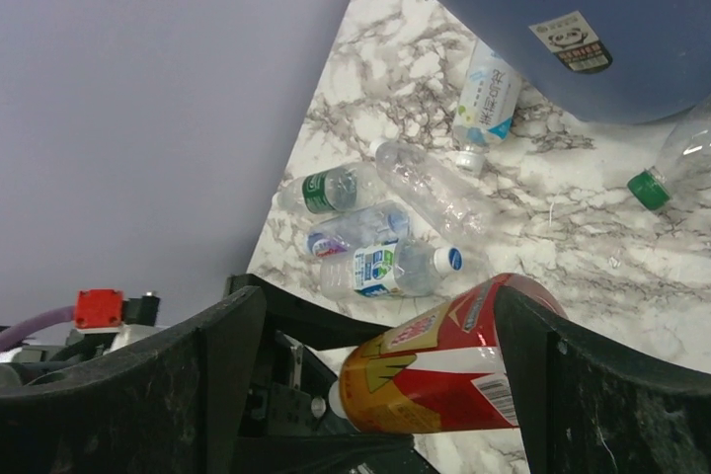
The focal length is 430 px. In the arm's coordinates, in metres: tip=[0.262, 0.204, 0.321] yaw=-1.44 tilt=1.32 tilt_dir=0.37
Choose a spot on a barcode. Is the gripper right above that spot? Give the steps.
Barcode: at (493, 384)
Spot straight below the gripper: (628, 351)
Gap right in the picture: about -0.001 m
Gap up in the picture: about -0.029 m
Picture right, in the arm's axes = (cos(yaw), sin(yaw)) = (cos(-1.44), sin(-1.44)) = (0.130, -0.991)
Picture up, in the arm's axes = (-sin(yaw), cos(yaw)) = (0.991, 0.130)
Move = gap right * picture right + gap up * picture up = -0.001 * (0.130, -0.991) + (-0.029) * (0.991, 0.130) = (-0.029, -0.003) m
New position = tip + move = (0.262, 0.204) + (-0.029, -0.003) = (0.233, 0.201) m
Length of the move = sqrt((-0.029)^2 + (-0.003)^2) = 0.029 m
Lined up (within 0.02 m)? 0.029 >= 0.02, so no
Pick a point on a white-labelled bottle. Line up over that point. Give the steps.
White-labelled bottle: at (490, 91)
Spot straight below the gripper: (628, 351)
Gap right in the picture: about -0.070 m
Gap up in the picture: about 0.270 m
Picture right, in the arm's axes = (cos(yaw), sin(yaw)) = (cos(-1.44), sin(-1.44)) = (0.130, -0.991)
Picture up, in the arm's axes = (-sin(yaw), cos(yaw)) = (0.991, 0.130)
Move = gap right * picture right + gap up * picture up = -0.070 * (0.130, -0.991) + 0.270 * (0.991, 0.130) = (0.258, 0.104) m
New position = tip + move = (0.262, 0.204) + (0.258, 0.104) = (0.520, 0.308) m
Length of the move = sqrt(0.258^2 + 0.104^2) = 0.278 m
Lined up to begin with (within 0.02 m)? 0.278 >= 0.02, so no
